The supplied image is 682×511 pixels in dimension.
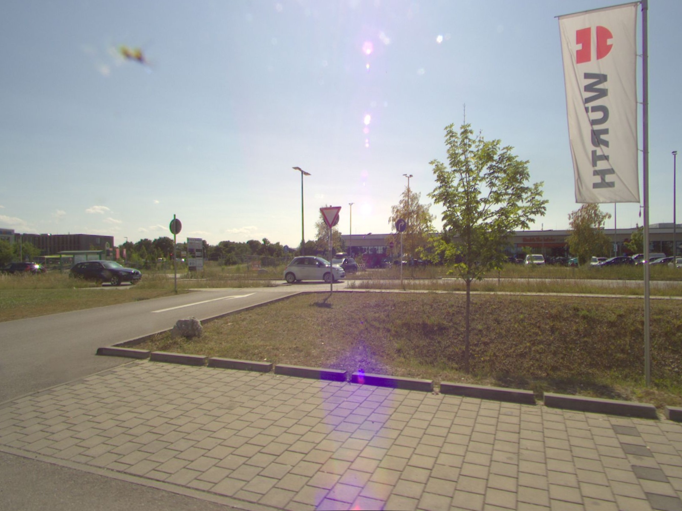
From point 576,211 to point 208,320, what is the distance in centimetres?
3323

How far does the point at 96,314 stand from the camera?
35.6ft

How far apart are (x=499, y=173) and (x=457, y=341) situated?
4.51 metres

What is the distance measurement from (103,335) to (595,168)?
35.4 feet

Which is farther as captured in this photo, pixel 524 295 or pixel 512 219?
pixel 524 295

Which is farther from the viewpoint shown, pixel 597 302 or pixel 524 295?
pixel 524 295

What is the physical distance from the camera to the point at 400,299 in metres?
12.8

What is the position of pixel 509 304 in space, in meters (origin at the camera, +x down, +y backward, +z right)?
(1.34, -11.70, 4.80)

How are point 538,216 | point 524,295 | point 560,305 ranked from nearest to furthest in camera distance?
point 538,216, point 560,305, point 524,295

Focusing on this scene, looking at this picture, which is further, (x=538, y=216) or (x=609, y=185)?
(x=609, y=185)

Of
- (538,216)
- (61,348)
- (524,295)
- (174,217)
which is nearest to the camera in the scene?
(61,348)

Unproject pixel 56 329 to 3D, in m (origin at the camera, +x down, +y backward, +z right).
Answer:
(1.46, -8.85, -5.83)

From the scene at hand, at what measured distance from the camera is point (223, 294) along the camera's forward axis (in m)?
15.2

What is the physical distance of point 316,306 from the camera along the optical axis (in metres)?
11.7

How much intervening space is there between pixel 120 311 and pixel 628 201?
1235 centimetres

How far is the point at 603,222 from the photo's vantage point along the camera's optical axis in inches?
1305

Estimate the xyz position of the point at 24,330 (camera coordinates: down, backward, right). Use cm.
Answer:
(147, -879, -643)

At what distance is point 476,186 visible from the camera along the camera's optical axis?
8475 millimetres

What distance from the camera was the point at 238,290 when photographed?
17.2 metres

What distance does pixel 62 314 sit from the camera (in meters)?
10.8

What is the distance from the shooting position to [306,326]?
9062 millimetres

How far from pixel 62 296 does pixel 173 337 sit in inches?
369

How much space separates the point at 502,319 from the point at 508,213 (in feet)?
13.4
